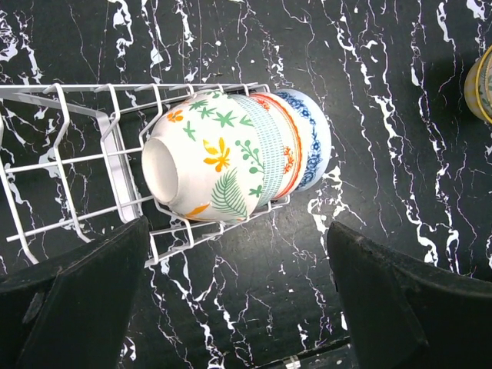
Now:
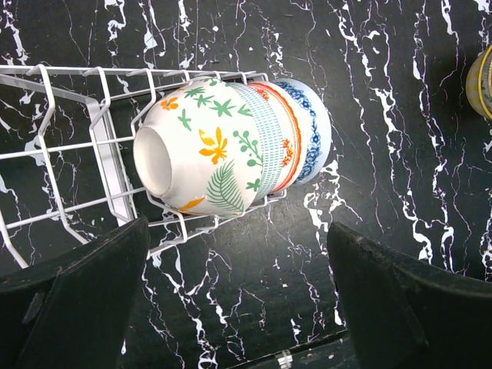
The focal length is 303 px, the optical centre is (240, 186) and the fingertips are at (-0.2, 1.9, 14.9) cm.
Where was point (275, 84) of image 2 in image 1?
[276, 95]
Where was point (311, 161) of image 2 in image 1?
[312, 167]
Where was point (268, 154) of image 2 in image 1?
[270, 162]
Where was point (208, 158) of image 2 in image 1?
[212, 166]
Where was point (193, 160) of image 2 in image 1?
[198, 168]
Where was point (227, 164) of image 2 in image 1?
[230, 171]
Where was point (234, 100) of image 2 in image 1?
[236, 111]
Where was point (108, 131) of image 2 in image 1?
[117, 143]
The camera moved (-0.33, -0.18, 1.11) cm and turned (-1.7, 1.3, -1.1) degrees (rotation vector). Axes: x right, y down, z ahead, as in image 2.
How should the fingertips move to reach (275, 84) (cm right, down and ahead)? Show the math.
Match in image 1: (276, 95)
Lens distortion: small
With the camera's turn undone = (276, 95) rotated by (1.7, -1.3, 1.1) degrees = (271, 86)
Shift in x = 271 - 275 = -4 px, too small to triangulate
Depth ≈ 27.8 cm
Right of the camera = (x - centre x) × depth / focal length = (275 - 240) × 27.8 / 303 = 3.2 cm
Down from the camera = (y - centre y) × depth / focal length = (84 - 186) × 27.8 / 303 = -9.4 cm
Offset = (right, down, depth) - fingertips = (3.2, -9.4, 27.8) - (-0.2, 1.9, 14.9) = (3.4, -11.3, 12.9) cm
Between the fingers? no
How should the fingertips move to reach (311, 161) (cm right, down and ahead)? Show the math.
Match in image 1: (312, 167)
Lens distortion: small
With the camera's turn undone = (312, 167) rotated by (1.7, -1.3, 1.1) degrees = (305, 159)
Shift in x = 305 - 311 = -6 px, too small to triangulate
Depth ≈ 29.4 cm
Right of the camera = (x - centre x) × depth / focal length = (311 - 240) × 29.4 / 303 = 6.9 cm
Down from the camera = (y - centre y) × depth / focal length = (161 - 186) × 29.4 / 303 = -2.4 cm
Offset = (right, down, depth) - fingertips = (6.9, -2.4, 29.4) - (-0.2, 1.9, 14.9) = (7.1, -4.3, 14.5) cm
Between the fingers? no
